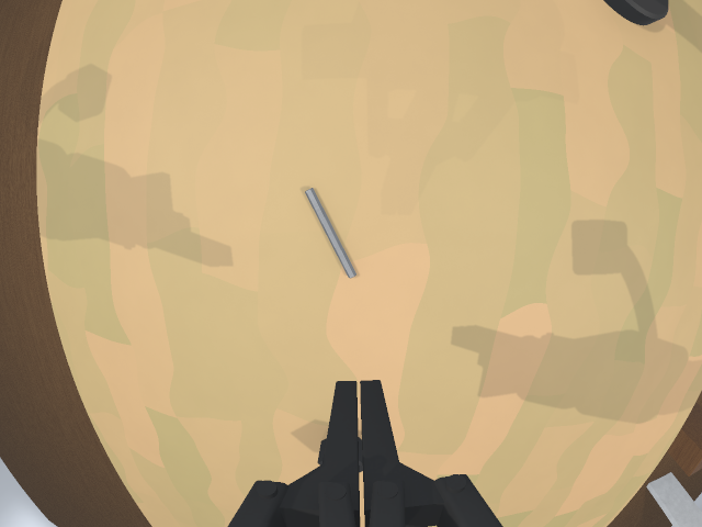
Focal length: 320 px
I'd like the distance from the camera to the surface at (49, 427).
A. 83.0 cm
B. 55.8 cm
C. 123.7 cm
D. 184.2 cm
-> C.
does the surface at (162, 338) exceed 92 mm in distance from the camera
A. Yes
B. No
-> A.
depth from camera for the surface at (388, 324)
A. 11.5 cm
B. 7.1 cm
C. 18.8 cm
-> C.
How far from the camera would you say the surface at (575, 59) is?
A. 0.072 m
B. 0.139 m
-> B.
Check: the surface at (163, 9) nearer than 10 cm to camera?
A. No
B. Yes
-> A.
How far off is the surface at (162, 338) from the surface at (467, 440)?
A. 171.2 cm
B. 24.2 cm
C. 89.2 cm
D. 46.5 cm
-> B.
